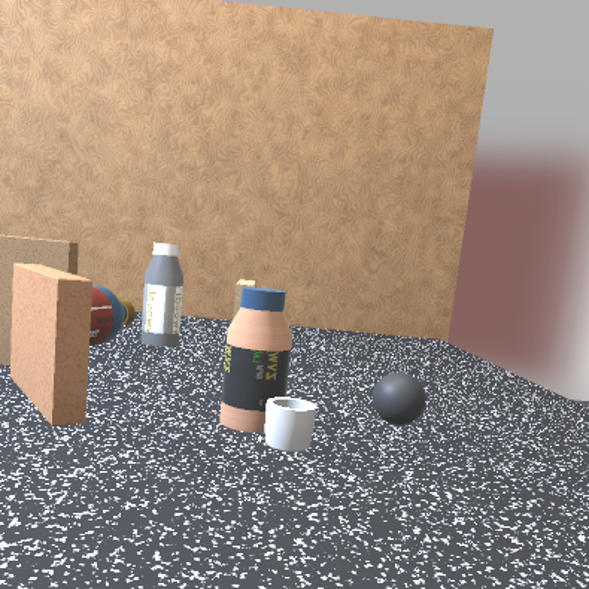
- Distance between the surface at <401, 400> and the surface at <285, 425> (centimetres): 11
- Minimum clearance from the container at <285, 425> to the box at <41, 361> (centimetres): 11
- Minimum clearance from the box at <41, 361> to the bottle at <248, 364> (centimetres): 9
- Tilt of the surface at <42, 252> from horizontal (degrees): 90
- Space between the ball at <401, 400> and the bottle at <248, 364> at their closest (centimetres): 7
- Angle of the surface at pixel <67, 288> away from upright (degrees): 1
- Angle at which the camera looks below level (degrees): 4
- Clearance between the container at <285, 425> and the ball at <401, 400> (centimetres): 8
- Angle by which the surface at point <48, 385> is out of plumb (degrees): 0
